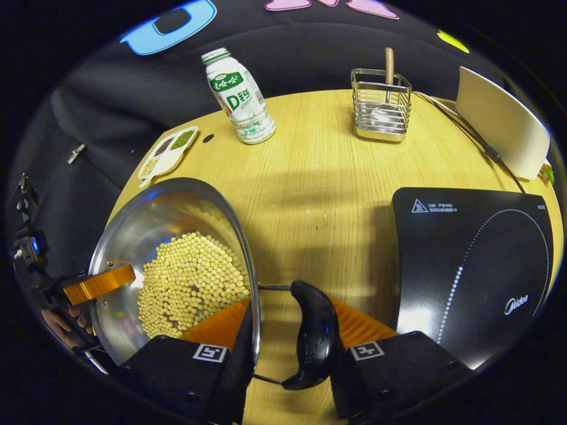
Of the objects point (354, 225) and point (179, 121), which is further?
point (179, 121)

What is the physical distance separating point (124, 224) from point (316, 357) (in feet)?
0.88

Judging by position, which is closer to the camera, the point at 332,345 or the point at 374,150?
the point at 332,345

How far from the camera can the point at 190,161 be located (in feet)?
1.07

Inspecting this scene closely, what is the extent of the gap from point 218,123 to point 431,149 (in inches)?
17.08

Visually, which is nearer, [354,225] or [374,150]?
[354,225]

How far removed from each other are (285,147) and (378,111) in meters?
0.15

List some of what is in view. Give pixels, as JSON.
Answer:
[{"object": "induction cooktop", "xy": [474, 265]}]

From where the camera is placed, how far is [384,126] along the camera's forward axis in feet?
0.66

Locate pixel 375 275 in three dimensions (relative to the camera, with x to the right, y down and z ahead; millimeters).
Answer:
(83, 64, 148)

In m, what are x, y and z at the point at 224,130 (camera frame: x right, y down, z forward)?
(-0.125, -0.196, 0.352)

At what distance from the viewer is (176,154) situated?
32.3 cm

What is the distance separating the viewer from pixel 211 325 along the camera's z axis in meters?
0.09

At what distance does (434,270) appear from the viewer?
9.4 cm

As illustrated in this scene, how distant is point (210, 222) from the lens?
18.4cm

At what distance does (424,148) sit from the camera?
202mm

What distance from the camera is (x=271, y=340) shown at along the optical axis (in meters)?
0.14

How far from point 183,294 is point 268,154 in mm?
242
